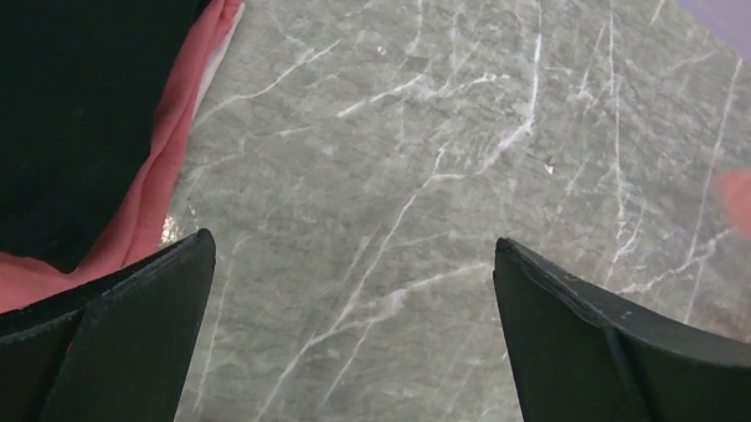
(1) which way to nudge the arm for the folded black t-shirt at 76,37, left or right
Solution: Hmm, left.
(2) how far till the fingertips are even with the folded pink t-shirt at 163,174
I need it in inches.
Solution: About 2.8 inches along the axis.
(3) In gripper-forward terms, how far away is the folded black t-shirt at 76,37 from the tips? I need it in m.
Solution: I'd say 0.074 meters.
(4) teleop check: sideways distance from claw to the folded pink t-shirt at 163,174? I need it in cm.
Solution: 9.5 centimeters left, approximately.
